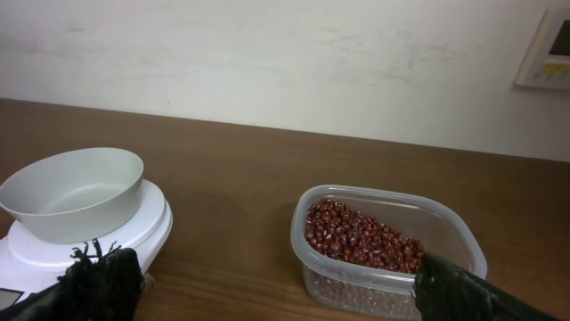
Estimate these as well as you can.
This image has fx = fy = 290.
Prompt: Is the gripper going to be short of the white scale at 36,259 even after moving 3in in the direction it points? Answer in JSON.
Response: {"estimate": true}

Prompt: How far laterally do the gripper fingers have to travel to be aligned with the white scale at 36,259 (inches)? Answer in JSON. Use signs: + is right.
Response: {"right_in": -8.6}

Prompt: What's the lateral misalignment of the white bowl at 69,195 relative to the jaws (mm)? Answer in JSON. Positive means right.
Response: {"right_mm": -241}

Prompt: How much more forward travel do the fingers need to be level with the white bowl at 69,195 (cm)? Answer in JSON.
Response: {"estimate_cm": 20.3}

